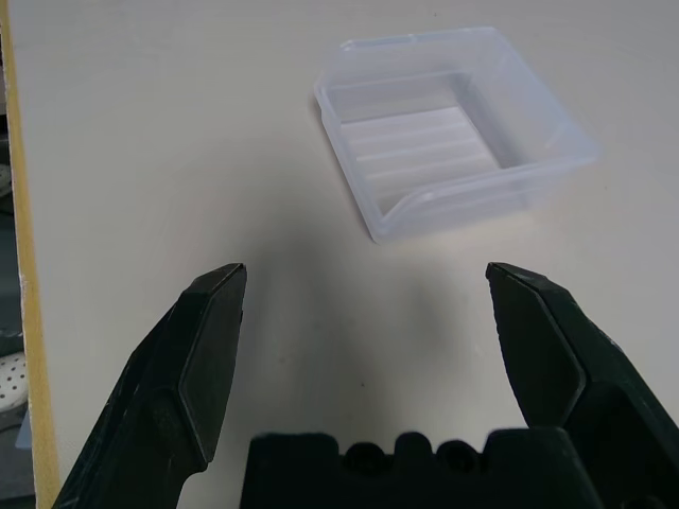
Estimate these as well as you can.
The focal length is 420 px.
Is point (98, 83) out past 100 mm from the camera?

yes

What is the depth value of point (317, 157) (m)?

0.223

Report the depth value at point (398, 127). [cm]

23.8

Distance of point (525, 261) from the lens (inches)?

7.9

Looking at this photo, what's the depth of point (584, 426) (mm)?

78

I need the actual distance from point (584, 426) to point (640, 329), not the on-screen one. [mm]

142

